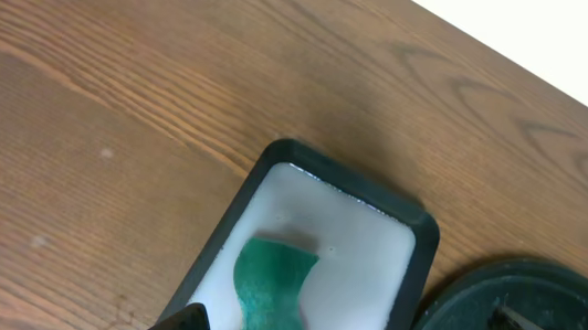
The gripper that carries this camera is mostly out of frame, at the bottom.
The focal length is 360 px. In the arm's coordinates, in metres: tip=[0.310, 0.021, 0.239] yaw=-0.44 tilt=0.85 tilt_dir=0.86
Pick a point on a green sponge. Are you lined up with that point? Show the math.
Green sponge: pixel (269, 312)
Going straight down, the gripper lands at: (268, 327)
Offset right in the picture ≈ -0.001 m
Offset up in the picture ≈ 0.012 m
Picture right, in the arm's axes = (cos(yaw), sin(yaw)) = (cos(-0.44), sin(-0.44)) = (0.905, -0.426)
Picture up, in the arm's axes = (-sin(yaw), cos(yaw)) = (0.426, 0.905)
Move = offset right · picture right + offset up · picture up = -0.001 · (0.905, -0.426) + 0.012 · (0.426, 0.905) = (0.004, 0.011) m
Target = tip + move = (0.310, 0.021) + (0.004, 0.011) = (0.314, 0.032) m
Length of the move = √(0.004² + 0.011²) = 0.012 m
Lined up (within 0.02 m)? 0.012 < 0.02, so yes
